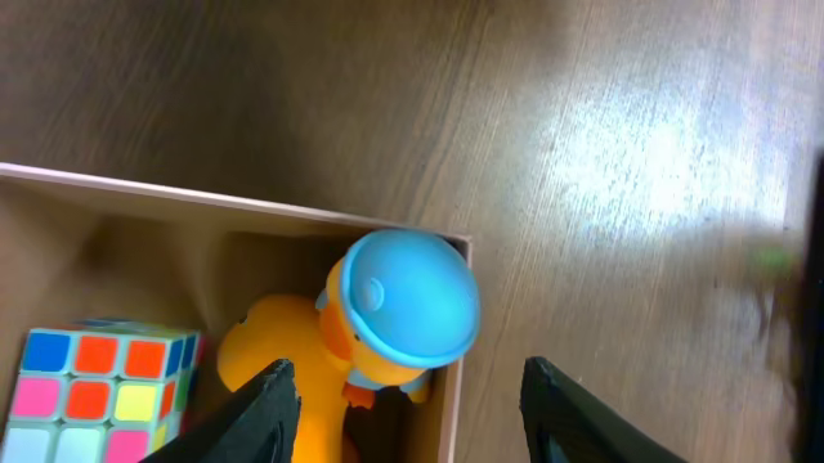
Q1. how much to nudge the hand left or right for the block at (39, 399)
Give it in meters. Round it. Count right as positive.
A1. -0.16

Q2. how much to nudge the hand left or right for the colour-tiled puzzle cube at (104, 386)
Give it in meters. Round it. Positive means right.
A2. -0.13

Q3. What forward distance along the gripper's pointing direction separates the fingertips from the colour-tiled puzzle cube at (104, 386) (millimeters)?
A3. 60

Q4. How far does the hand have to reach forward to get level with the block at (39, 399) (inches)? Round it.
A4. 2

